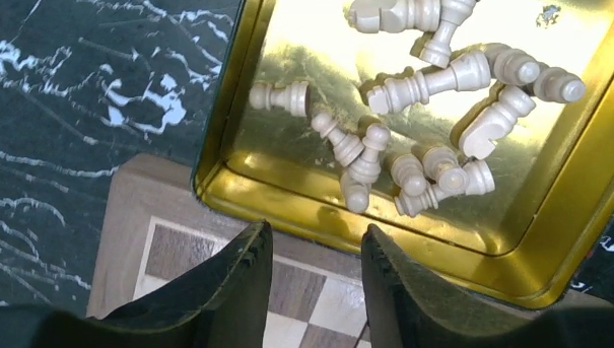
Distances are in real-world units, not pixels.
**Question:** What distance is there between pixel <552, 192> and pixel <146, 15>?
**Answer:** As the crow flies, pixel <552, 192> to pixel <146, 15> is 8.6 in.

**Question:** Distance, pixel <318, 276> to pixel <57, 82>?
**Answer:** The vector from pixel <318, 276> to pixel <57, 82> has a length of 6.4 in.

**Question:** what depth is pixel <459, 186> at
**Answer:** Pixel <459, 186> is at a depth of 7.6 in.

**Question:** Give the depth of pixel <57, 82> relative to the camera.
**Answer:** The distance between the camera and pixel <57, 82> comes out to 8.7 in.

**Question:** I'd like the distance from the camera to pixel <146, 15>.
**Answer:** Looking through the camera, pixel <146, 15> is about 8.2 in away.

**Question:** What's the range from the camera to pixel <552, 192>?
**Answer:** From where the picture was taken, pixel <552, 192> is about 8.6 in away.

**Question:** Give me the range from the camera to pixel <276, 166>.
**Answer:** The range from the camera to pixel <276, 166> is 8.9 in.

